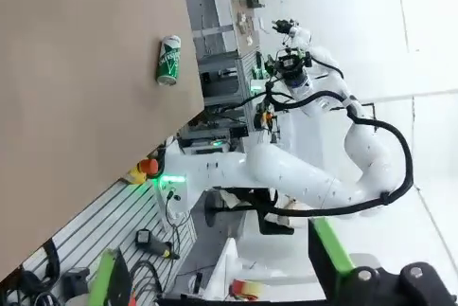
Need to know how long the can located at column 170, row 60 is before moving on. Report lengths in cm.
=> around 12 centimetres
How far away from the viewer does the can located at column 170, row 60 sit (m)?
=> around 0.80 metres
